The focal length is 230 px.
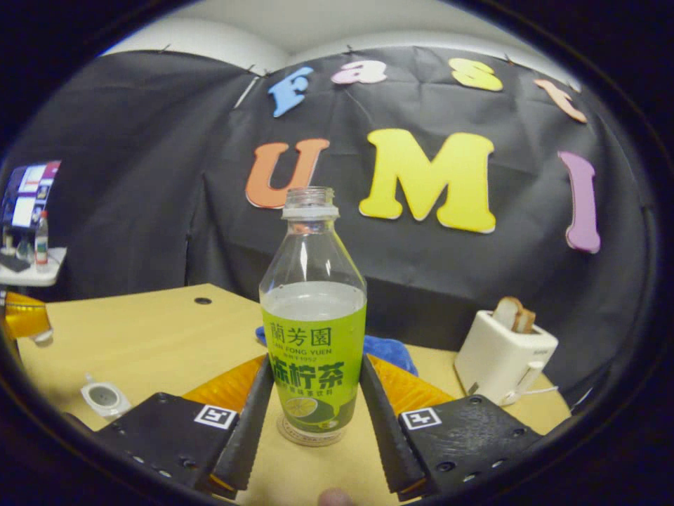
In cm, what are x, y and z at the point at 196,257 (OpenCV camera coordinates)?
(-63.3, 2.0, 87.5)

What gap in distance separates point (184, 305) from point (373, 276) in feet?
1.818

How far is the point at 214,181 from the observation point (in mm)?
883

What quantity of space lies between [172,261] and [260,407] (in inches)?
39.99

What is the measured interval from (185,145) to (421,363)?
4.289ft

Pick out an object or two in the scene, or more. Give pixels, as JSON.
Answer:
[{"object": "water bottle", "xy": [313, 337]}, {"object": "white teapot", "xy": [104, 398]}, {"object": "white toaster", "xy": [505, 358]}]

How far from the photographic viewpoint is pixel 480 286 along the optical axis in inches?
17.30

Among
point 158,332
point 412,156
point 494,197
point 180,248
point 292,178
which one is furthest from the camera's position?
point 180,248

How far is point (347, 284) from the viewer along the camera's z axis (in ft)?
0.355

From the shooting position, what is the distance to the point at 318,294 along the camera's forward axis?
0.101 metres

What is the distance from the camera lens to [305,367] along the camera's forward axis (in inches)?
3.90

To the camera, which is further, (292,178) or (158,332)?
(292,178)

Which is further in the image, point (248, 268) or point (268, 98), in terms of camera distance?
point (268, 98)

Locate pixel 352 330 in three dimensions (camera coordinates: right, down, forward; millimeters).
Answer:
(8, 43, 106)

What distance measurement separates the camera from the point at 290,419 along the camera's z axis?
0.372 ft

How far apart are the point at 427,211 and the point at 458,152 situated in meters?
0.220

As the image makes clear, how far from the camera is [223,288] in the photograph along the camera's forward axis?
0.800 meters

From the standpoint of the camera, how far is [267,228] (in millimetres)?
726
